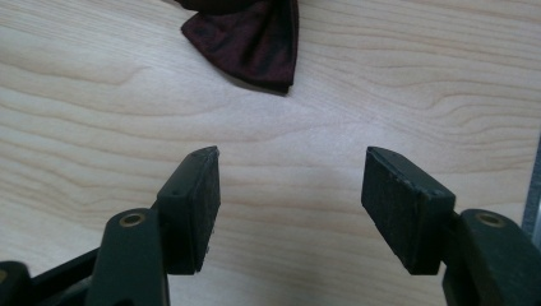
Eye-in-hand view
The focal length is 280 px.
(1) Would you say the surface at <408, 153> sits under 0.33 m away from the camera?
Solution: Yep
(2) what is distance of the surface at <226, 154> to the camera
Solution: ~0.137 m
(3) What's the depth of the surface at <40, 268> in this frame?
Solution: ~0.135 m
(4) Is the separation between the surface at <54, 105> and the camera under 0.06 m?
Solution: Nope
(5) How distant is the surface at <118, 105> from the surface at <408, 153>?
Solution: ~0.147 m
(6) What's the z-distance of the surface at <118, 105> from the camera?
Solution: ~0.139 m
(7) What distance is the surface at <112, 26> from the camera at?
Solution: ~0.142 m
